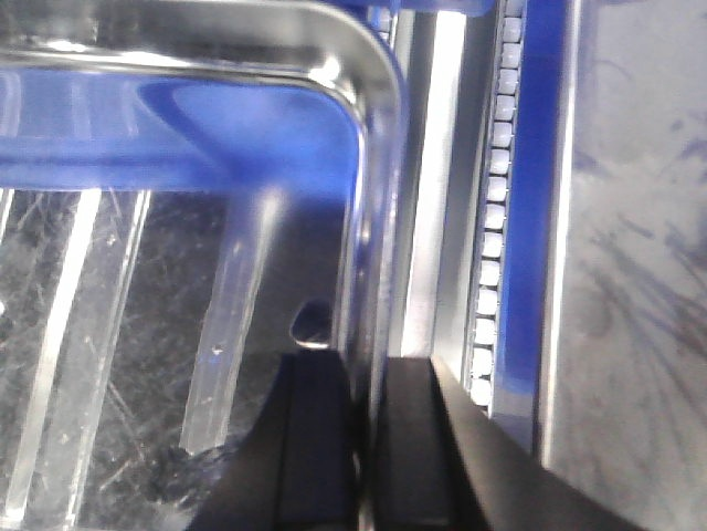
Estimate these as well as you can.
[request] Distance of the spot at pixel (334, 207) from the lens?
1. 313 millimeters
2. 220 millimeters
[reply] 2
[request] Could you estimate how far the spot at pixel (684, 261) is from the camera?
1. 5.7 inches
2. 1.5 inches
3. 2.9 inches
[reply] 1
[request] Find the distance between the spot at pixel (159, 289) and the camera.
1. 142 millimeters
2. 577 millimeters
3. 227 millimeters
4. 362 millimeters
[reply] 3
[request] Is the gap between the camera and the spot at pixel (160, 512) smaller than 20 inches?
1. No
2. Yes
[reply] 2
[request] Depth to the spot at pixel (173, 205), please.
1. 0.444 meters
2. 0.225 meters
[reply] 2
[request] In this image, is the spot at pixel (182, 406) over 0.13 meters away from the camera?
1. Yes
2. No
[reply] 1
